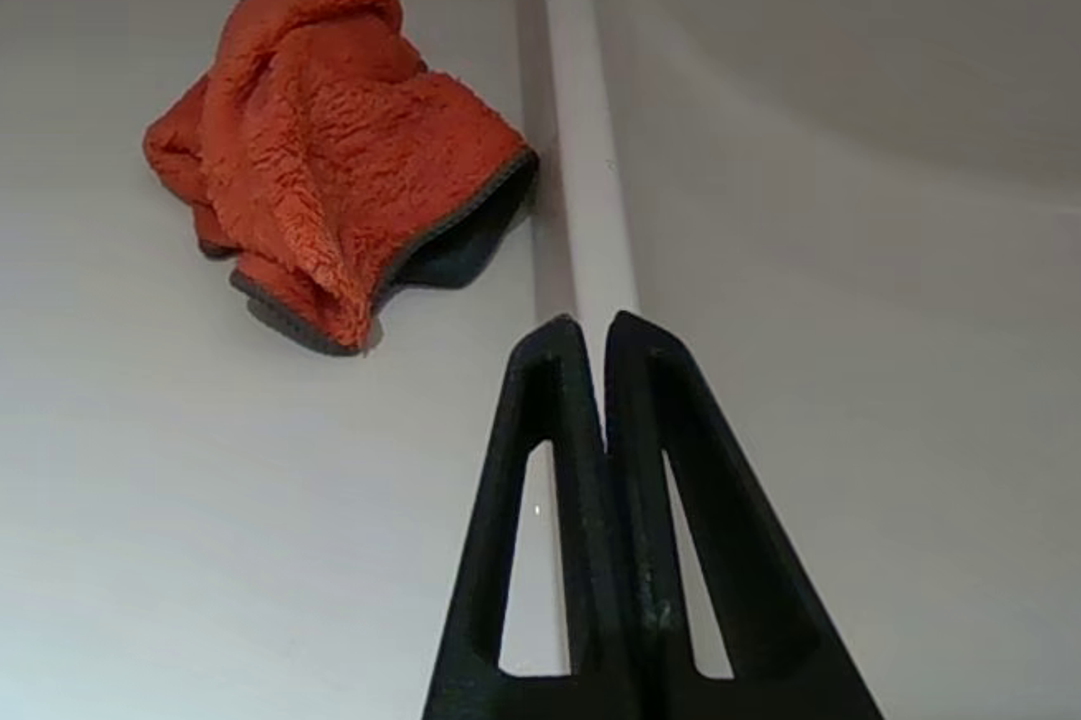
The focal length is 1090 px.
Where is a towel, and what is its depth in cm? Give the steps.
Position in the image: (332, 156)
Edge pixels: (217, 37), (445, 289)
Span in the image = sqrt((445 - 217)^2 + (289 - 37)^2) = 340 px
True span: about 10.2 cm
Distance from the camera = focal length * true span / span in the image = 1090 * 10.2 / 340 = 32.7 cm
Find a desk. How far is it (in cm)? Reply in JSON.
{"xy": [101, 532], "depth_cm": 29.4}
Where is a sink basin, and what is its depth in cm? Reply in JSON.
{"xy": [1009, 119], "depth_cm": 45.3}
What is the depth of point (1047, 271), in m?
0.440
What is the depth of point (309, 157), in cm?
31.0
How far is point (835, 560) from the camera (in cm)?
34.0
